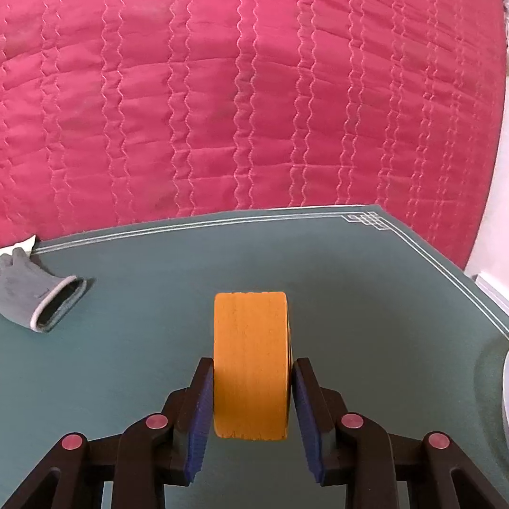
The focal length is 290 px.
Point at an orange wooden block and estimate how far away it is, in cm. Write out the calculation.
Location: (251, 329)
Edges: (213, 366), (289, 366)
Apparent span = 289 - 213 = 76 px
True span ≈ 2.9 cm
Depth = focal length * true span / apparent span = 290 * 2.9 / 76 = 11.1 cm
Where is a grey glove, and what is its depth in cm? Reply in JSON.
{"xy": [24, 293], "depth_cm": 26.1}
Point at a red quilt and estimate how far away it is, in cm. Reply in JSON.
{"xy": [56, 96], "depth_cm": 28.0}
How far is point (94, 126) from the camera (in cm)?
33.0
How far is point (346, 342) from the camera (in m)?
0.26
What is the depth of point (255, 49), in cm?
33.0
